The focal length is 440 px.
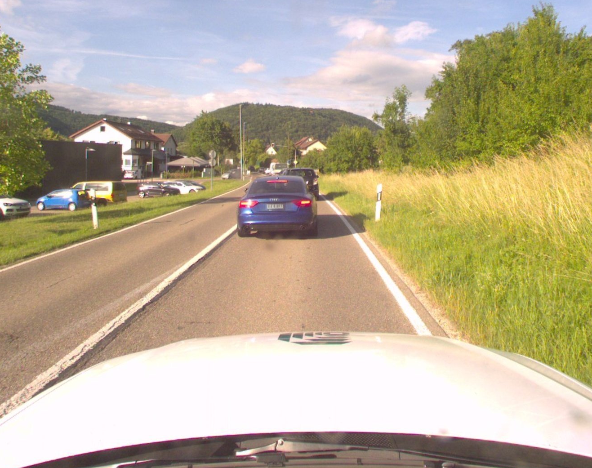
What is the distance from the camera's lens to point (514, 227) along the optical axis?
7.39 metres

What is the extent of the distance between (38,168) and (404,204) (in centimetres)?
1355

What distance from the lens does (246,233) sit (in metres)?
9.71

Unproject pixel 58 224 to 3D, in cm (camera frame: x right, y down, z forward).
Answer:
(-822, -39, 1554)

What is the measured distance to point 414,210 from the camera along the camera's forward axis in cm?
1218

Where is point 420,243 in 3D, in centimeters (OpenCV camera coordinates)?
(219, 14, 768)

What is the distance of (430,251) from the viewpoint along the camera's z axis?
23.0 feet

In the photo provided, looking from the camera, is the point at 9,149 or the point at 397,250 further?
the point at 9,149

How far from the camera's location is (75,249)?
8874 millimetres

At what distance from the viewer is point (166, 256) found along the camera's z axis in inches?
316

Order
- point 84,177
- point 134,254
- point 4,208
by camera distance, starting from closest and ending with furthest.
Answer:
point 134,254, point 4,208, point 84,177

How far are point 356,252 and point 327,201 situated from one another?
12.3 m

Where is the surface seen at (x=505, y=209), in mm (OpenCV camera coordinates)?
(3711, -435, 7622)

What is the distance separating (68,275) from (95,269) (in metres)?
0.39

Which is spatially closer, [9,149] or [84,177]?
[9,149]

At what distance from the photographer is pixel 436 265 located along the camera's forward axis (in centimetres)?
615

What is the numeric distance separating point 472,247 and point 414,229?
6.94ft

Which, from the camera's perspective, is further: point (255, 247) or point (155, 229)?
point (155, 229)

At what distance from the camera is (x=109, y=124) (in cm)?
7657

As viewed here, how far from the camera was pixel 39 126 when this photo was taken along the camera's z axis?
17.3m

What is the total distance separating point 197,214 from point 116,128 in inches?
2752

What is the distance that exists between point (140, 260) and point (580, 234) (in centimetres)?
665

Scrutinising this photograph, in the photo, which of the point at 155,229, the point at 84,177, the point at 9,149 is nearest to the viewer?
the point at 155,229
